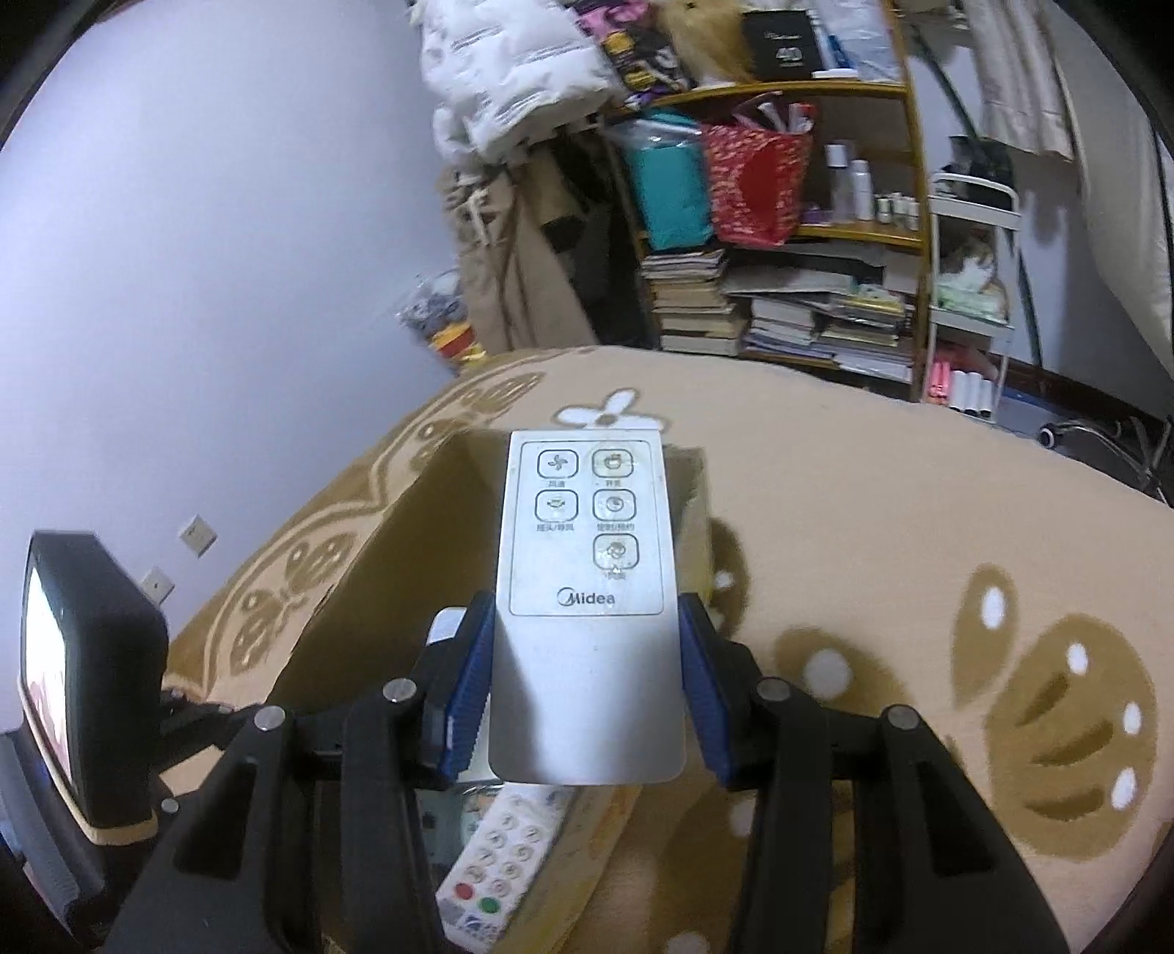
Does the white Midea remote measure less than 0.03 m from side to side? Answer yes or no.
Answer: No
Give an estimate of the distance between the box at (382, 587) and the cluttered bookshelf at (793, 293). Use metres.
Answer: Straight line: 1.002 m.
